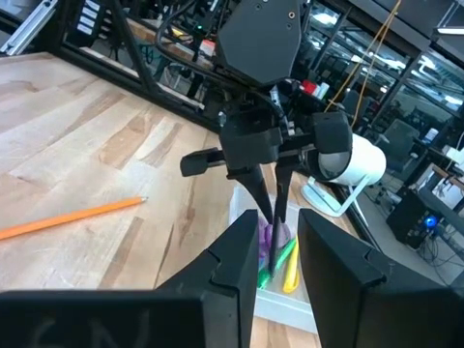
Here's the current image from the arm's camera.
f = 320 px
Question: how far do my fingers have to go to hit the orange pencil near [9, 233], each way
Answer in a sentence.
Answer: The displacement from the fingertips to the orange pencil near [9, 233] in the end-effector frame is 21.5 cm to the left, 8.1 cm down and 12.6 cm forward.

